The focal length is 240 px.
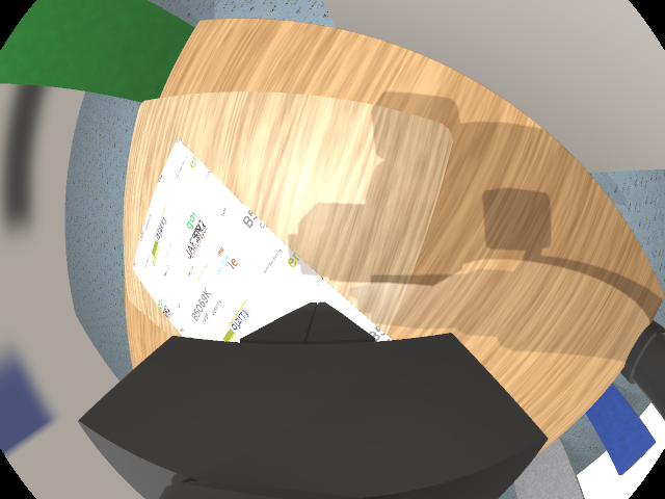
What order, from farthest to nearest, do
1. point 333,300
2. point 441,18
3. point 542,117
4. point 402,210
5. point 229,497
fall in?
point 542,117
point 441,18
point 333,300
point 402,210
point 229,497

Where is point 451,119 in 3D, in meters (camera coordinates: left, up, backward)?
(-0.087, 0.095, -0.143)

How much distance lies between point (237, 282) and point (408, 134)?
19.6 cm

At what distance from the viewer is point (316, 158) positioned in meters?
0.17

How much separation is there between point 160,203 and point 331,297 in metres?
0.23

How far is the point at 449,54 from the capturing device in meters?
0.34

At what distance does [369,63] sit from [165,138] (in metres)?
0.23

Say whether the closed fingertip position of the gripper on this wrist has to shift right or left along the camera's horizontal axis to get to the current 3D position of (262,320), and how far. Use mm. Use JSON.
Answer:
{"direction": "left", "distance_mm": 58}

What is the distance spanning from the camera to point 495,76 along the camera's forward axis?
0.32 meters

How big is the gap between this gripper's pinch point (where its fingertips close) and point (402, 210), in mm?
89

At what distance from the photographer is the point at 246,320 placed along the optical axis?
0.739 ft

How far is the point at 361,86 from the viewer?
0.15 meters

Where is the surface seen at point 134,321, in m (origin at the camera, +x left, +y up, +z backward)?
(0.346, -0.126, -0.308)

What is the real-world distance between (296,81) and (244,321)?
0.752 feet

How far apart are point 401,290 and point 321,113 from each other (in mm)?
150

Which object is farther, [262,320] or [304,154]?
[262,320]

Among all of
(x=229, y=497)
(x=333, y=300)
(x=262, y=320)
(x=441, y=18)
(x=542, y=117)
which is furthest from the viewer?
(x=542, y=117)

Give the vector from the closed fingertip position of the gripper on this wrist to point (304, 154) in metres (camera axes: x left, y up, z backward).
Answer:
(0.012, 0.111, -0.020)

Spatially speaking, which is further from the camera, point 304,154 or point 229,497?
point 304,154

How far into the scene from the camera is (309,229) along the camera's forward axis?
0.19 m

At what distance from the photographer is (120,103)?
4.617ft

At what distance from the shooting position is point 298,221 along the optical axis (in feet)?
0.62

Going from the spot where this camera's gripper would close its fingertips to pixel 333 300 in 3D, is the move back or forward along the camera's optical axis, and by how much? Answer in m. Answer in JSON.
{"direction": "forward", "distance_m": 0.039}

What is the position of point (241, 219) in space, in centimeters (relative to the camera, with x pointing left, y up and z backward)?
(8.1, 2.6, -20.3)

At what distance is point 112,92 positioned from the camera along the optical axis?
0.70m
